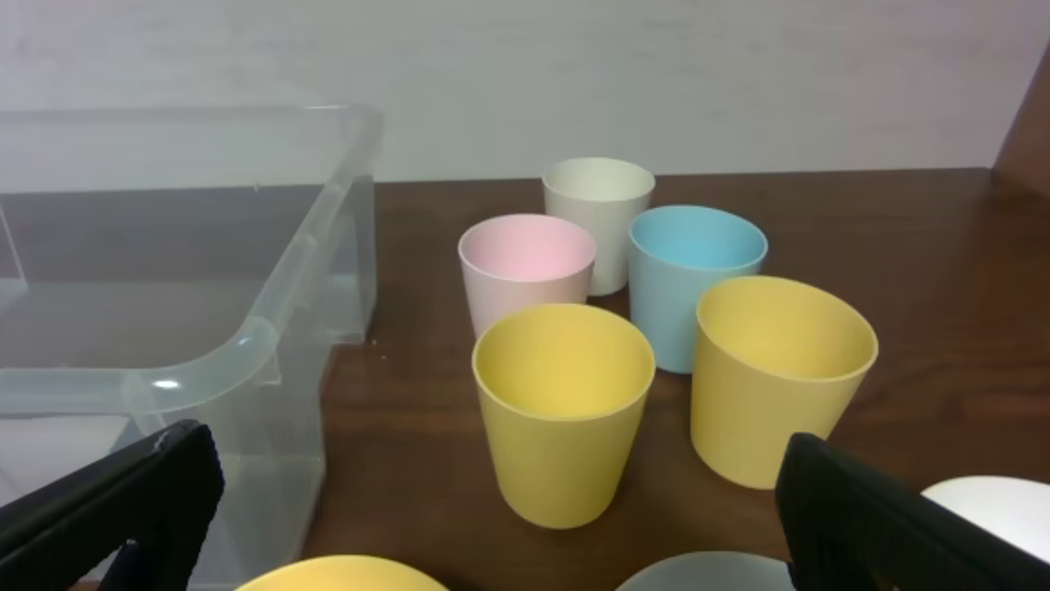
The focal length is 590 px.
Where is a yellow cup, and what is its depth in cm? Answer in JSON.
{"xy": [787, 353], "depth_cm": 29.7}
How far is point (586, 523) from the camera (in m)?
0.271
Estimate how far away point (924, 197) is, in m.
0.559
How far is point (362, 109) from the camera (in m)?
0.378
